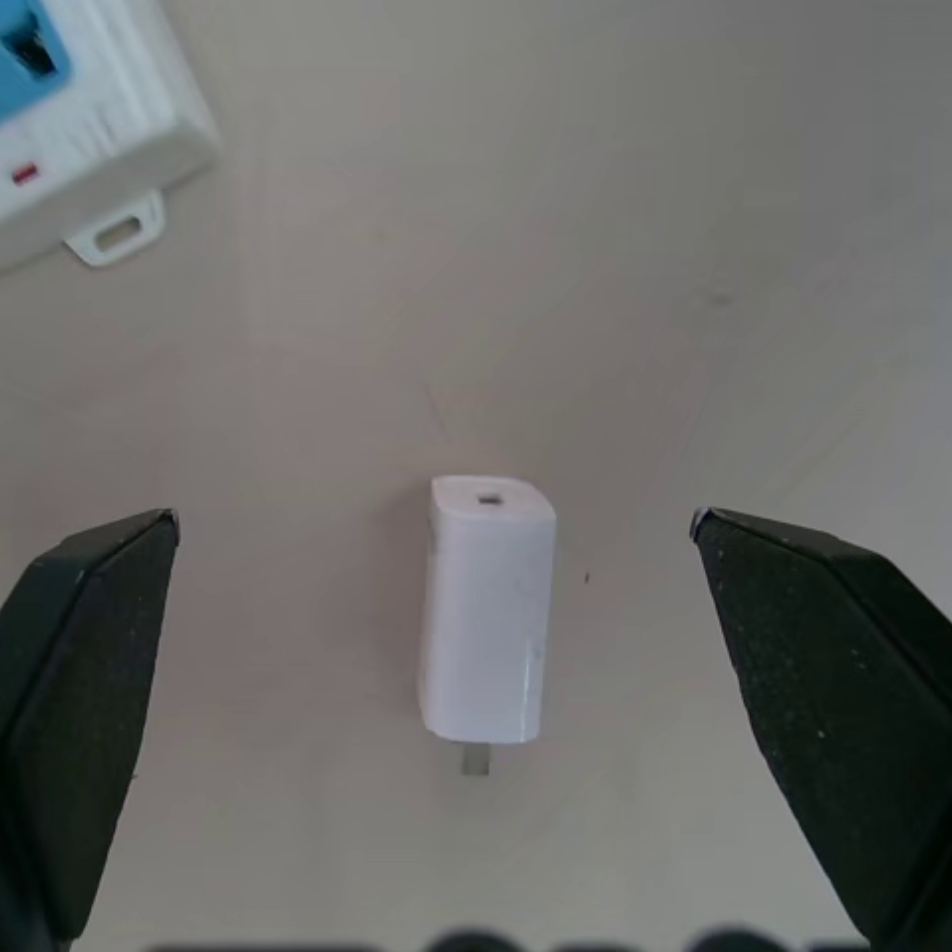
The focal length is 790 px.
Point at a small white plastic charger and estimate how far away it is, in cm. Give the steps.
Location: (485, 605)
Opposite edges: (424, 621), (549, 630)
Size in pixels = sqrt((549 - 424)^2 + (630 - 621)^2) = 125 px
Actual size ≈ 2.5 cm
Distance = focal length * actual size / size in pixels = 790 * 2.5 / 125 = 15.8 cm
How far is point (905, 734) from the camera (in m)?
0.065
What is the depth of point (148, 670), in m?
0.092
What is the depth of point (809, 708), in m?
0.078
